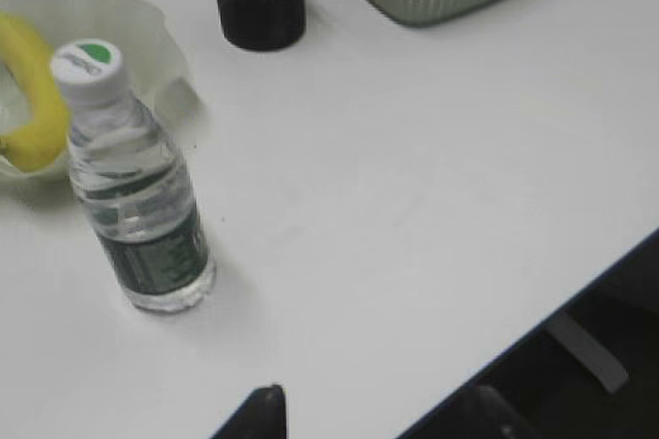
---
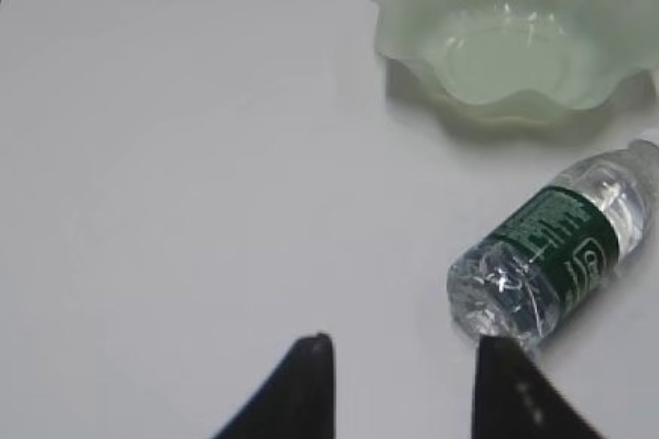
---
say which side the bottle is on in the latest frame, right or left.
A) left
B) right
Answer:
B) right
